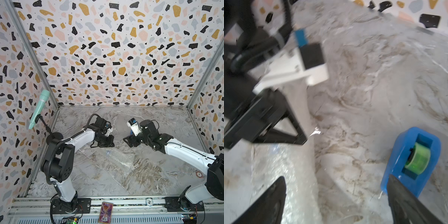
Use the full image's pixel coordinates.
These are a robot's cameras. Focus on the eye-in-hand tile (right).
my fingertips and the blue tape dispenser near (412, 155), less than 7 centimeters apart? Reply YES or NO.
NO
